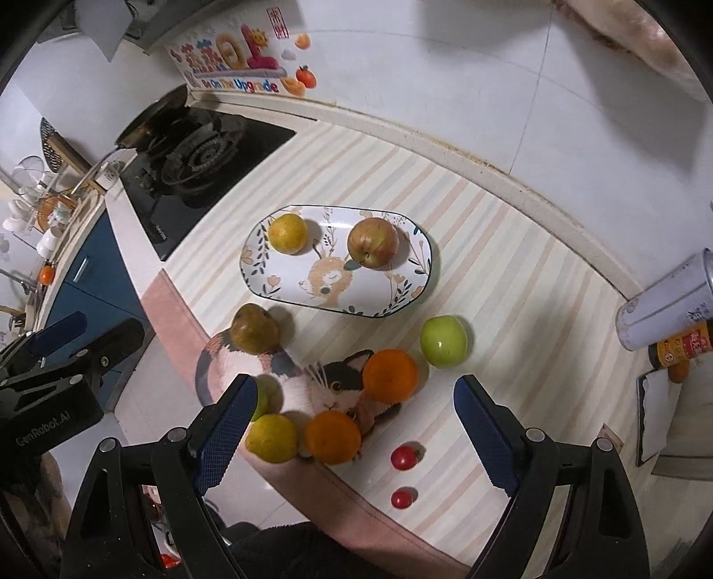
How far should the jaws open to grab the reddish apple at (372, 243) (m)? 0.063 m
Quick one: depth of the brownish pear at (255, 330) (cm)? 32.0 cm
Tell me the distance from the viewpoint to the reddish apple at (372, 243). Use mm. 325 mm
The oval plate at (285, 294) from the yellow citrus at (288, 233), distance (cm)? 8.4 cm
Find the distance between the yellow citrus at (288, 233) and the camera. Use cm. 36.2 cm
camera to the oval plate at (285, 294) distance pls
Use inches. 14.7 in
